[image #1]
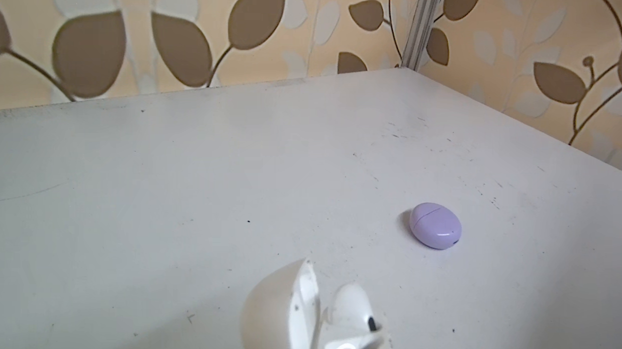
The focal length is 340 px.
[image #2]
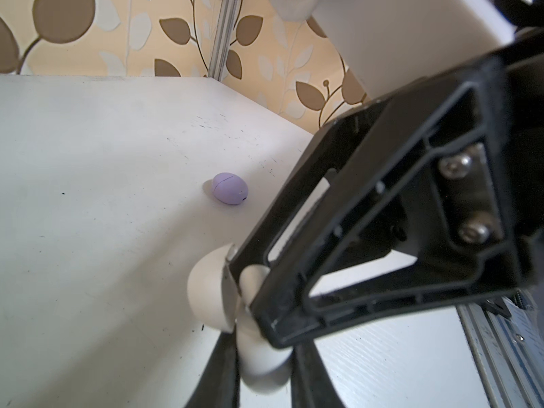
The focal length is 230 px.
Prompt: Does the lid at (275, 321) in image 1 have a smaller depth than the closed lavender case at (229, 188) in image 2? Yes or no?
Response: yes

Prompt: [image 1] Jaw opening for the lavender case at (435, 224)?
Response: 4.8 cm

